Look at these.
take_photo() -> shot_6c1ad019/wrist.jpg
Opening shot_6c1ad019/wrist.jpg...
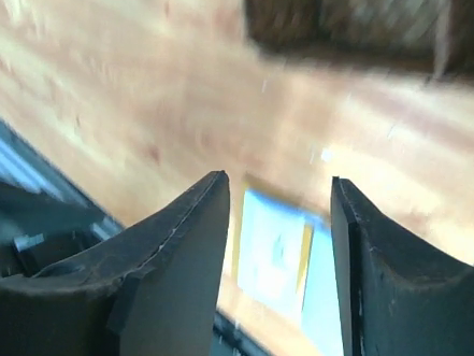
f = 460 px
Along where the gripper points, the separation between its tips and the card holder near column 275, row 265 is 0.07 metres.
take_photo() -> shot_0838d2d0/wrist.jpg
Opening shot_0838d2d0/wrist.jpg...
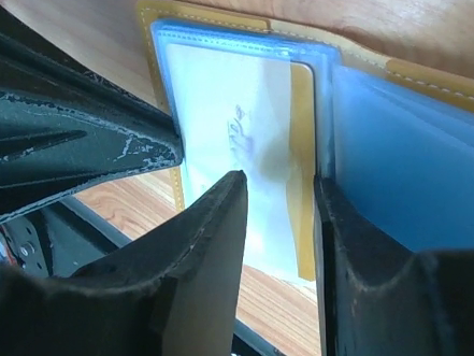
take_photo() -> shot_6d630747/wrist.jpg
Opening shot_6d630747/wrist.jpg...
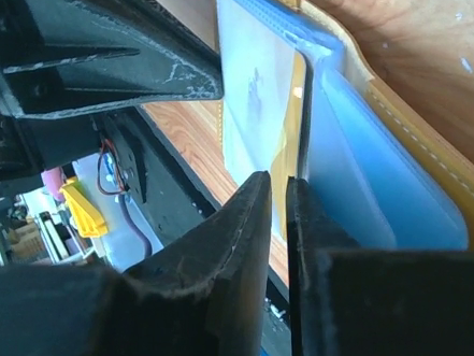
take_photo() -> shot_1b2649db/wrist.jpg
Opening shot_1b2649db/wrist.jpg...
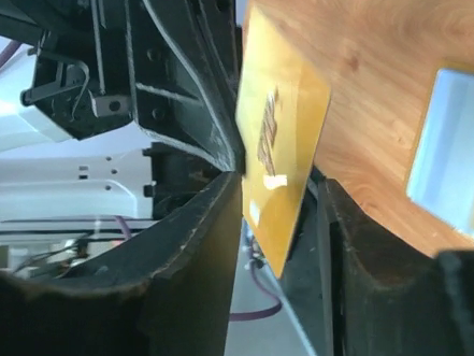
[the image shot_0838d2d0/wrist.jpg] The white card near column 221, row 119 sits 0.03 metres from the gripper's fingertips.
